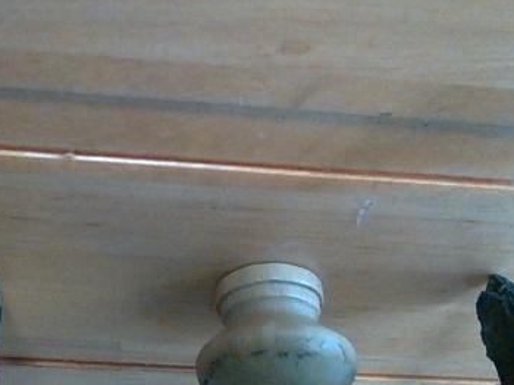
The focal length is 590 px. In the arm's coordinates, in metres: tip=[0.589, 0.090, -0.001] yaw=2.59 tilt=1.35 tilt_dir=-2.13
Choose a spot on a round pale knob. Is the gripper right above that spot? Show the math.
Round pale knob: at (276, 346)
Where the gripper would land: (227, 287)
Error right in the image ~ 0.006 m
Error up in the image ~ -0.015 m
Image right, in the arm's axes = (cos(yaw), sin(yaw)) = (cos(2.59), sin(2.59)) = (-0.852, 0.524)
Image up, in the arm's axes = (-sin(yaw), cos(yaw)) = (-0.524, -0.852)
Move = error right * image right + error up * image up = 0.006 * (-0.852, 0.524) + (-0.015) * (-0.524, -0.852) = (0.003, 0.016) m
New position = tip + move = (0.589, 0.090) + (0.003, 0.016) = (0.592, 0.106) m
Length of the move = sqrt(0.003**2 + 0.016**2) = 0.016 m
Lined up (within 0.02 m)? 0.016 < 0.02, so yes
